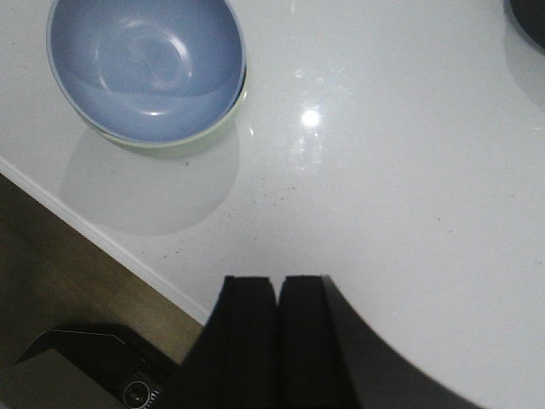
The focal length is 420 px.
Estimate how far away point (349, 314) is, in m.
0.094
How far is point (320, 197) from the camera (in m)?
0.342
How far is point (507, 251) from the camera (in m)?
0.330
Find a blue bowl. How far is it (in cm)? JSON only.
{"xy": [150, 70], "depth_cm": 35.2}
